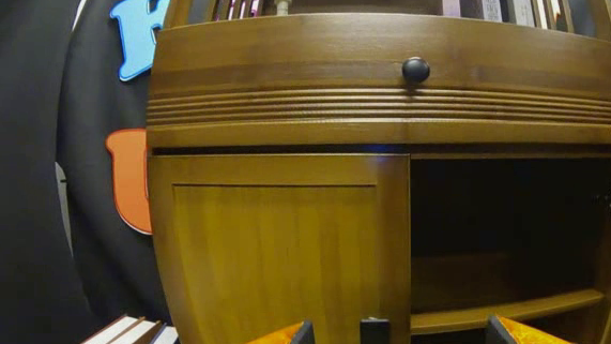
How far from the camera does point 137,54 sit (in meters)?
0.78

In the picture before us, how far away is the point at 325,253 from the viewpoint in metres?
0.32

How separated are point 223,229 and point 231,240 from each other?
0.047 ft

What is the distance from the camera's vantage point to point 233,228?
0.33m

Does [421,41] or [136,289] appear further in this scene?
[136,289]

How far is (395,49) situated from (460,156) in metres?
0.14

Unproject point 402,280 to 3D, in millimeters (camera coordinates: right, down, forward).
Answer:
(92, 124, 316)

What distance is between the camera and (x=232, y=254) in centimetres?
33.4

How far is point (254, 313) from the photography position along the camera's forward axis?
13.43 inches

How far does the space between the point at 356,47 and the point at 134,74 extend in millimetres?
711

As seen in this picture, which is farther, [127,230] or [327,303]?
[127,230]

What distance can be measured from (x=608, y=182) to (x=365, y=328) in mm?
347

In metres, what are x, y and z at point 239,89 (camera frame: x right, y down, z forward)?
(-0.067, -0.088, 0.319)

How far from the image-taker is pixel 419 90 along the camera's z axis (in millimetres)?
298

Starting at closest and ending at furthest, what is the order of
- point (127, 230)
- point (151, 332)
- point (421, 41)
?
point (421, 41), point (151, 332), point (127, 230)

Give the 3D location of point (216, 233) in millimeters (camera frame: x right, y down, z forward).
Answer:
(-92, 67, 332)

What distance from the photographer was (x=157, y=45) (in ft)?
1.08

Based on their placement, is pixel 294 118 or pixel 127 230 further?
pixel 127 230

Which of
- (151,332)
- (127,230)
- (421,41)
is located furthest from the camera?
(127,230)

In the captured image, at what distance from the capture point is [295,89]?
31.3cm

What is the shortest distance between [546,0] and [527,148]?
38.4 cm

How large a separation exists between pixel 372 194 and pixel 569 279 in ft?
1.08

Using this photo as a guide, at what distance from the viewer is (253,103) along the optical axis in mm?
318
